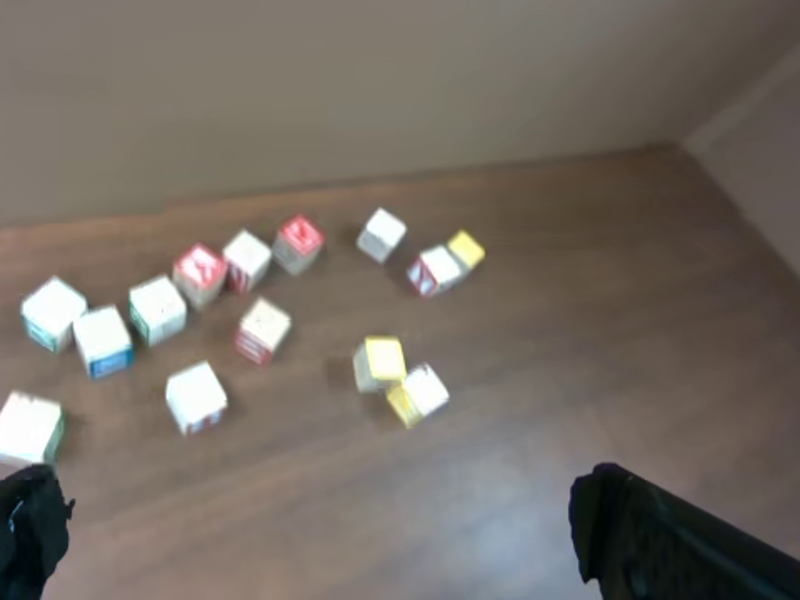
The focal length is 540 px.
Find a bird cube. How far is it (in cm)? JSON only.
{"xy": [52, 307], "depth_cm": 35.9}
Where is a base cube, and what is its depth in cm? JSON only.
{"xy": [30, 424], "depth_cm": 31.9}
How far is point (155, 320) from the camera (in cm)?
37.7
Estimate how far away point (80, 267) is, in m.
0.41
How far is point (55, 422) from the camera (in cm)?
32.4
